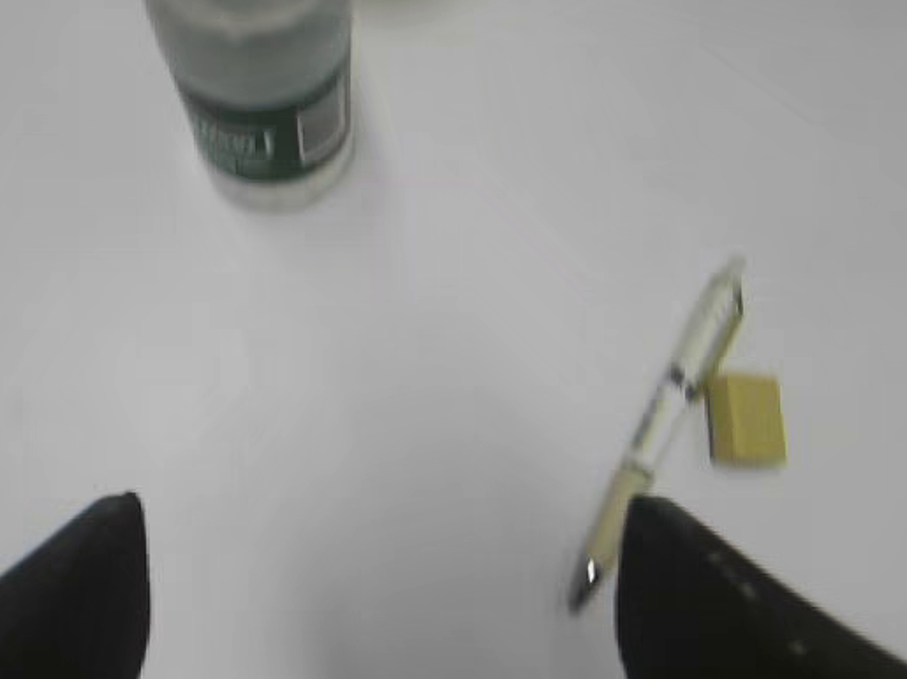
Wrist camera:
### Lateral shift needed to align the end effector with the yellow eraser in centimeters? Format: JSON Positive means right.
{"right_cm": 12.5}

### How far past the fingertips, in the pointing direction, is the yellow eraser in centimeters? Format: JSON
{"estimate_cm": 16.2}

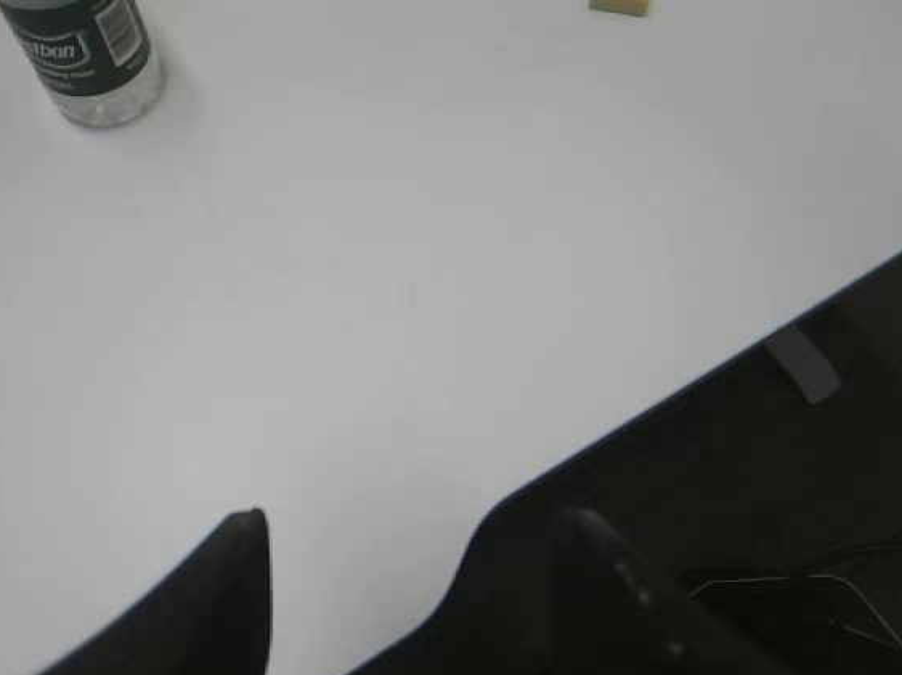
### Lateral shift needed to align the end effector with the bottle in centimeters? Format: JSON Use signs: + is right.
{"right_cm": -14.2}

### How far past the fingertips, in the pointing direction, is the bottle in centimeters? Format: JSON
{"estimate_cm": 29.2}

